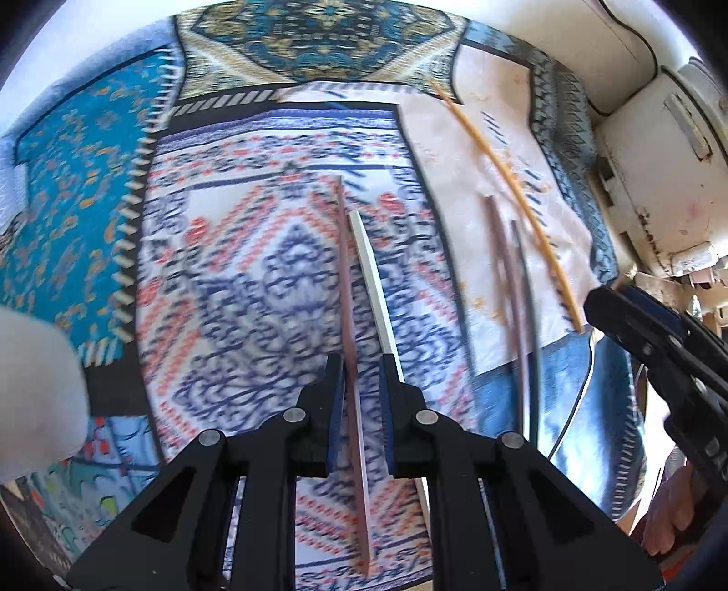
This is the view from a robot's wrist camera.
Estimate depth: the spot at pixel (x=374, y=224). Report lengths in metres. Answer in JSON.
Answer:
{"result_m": 0.146}
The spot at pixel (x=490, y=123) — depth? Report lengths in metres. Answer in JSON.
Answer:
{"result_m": 0.203}
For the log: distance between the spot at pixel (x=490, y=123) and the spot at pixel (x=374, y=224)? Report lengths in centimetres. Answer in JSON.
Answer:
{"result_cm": 17.1}
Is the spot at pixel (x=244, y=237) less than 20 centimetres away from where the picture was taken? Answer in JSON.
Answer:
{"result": true}
